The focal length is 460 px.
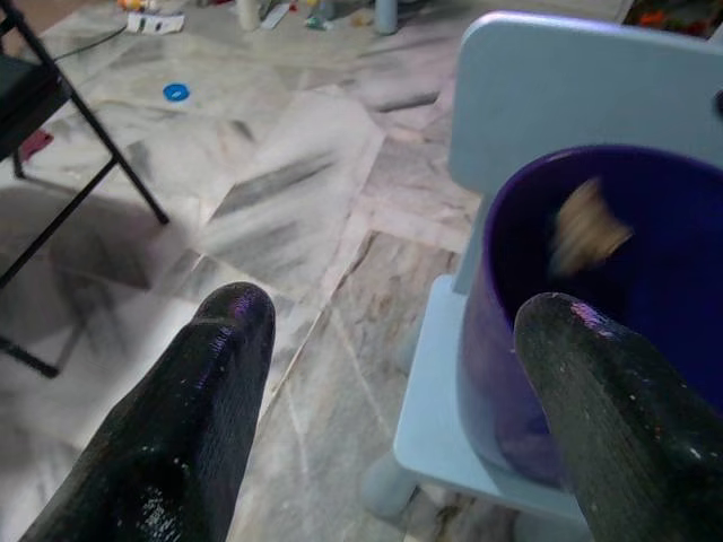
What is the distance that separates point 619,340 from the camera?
0.075m

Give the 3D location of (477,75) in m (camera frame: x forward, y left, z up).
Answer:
(0.460, -0.114, 0.194)

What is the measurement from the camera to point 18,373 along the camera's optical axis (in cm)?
87.5

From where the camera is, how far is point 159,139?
4.105ft

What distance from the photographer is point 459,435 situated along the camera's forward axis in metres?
0.538

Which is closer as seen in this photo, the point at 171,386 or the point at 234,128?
the point at 171,386

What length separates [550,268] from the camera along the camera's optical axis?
0.480 metres

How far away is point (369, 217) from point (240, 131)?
1.551 ft

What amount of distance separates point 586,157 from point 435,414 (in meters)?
0.334

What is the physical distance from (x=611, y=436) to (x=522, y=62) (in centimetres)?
45.2

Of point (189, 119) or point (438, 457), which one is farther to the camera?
point (189, 119)

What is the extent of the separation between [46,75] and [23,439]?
2.132ft

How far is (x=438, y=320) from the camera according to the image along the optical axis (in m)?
0.635

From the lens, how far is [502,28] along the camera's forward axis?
428 mm

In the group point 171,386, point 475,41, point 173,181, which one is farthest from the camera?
point 173,181

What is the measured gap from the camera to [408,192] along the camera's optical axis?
1167mm

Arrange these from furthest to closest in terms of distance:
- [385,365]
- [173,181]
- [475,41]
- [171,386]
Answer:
[173,181] > [385,365] > [475,41] > [171,386]

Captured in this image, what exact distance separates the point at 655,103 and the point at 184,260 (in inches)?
35.85

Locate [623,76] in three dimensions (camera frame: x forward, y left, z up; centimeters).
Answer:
(43.0, -24.4, 18.0)

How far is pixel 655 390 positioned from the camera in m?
0.064

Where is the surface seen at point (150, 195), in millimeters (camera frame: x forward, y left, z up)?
(1023, 477, 160)

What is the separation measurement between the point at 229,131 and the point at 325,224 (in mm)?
434

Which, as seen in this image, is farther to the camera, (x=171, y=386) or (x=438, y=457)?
(x=438, y=457)
